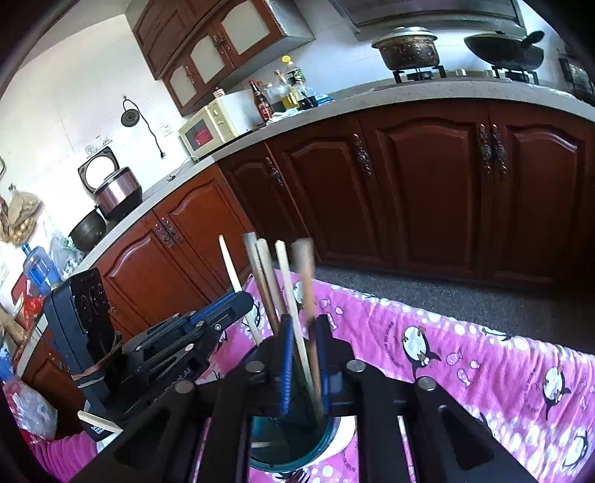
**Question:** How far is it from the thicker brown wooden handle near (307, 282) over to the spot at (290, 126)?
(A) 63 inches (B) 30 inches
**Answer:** B

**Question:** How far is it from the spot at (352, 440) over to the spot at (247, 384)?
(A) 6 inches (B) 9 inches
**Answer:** B

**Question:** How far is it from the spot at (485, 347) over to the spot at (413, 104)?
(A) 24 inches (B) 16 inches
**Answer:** A

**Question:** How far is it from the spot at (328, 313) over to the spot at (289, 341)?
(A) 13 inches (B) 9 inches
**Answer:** B

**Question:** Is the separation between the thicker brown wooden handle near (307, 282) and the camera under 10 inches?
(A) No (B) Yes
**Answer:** B

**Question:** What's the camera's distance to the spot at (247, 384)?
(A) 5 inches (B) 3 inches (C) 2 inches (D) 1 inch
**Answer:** B

